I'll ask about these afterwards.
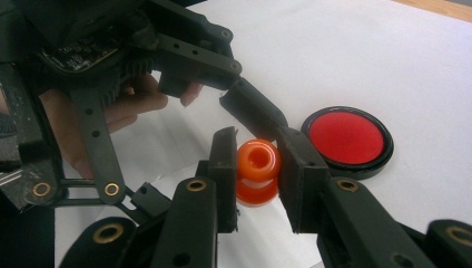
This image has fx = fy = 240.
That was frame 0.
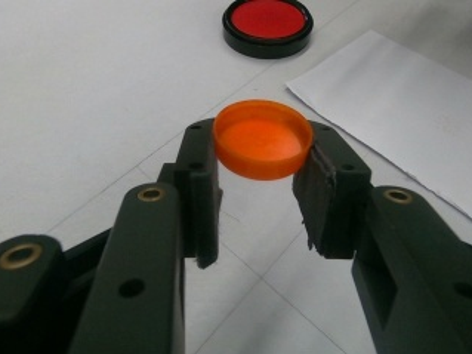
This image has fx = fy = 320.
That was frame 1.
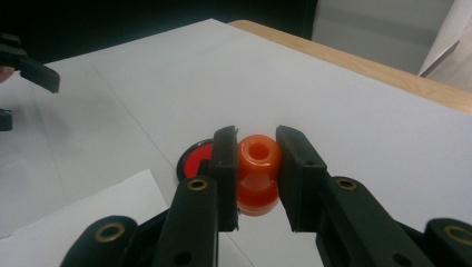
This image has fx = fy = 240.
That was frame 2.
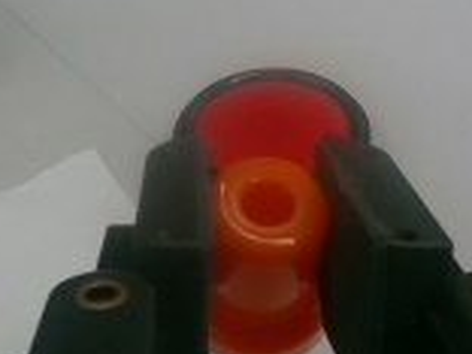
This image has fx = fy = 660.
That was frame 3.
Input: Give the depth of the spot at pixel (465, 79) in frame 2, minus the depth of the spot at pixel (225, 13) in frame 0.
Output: 121.0 centimetres.
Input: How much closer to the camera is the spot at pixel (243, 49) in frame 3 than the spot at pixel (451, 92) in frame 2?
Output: 5.7 centimetres.
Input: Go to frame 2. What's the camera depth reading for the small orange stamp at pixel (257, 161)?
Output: ~9.0 centimetres.
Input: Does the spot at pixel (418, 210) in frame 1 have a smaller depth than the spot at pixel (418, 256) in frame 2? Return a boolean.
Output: False
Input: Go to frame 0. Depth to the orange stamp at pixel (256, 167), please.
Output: ~8.9 centimetres.
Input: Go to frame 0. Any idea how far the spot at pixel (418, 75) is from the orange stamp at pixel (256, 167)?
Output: ~25.4 centimetres.
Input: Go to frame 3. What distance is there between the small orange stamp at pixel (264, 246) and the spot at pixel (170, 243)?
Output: ~1.9 centimetres.
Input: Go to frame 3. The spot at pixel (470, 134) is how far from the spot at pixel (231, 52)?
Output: ~10.6 centimetres.
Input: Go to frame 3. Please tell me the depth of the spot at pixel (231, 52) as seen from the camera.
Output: ~29.0 centimetres.
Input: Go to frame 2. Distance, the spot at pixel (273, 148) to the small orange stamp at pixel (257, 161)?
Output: ~0.8 centimetres.
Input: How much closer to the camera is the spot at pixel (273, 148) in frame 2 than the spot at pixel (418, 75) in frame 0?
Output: 15.7 centimetres.
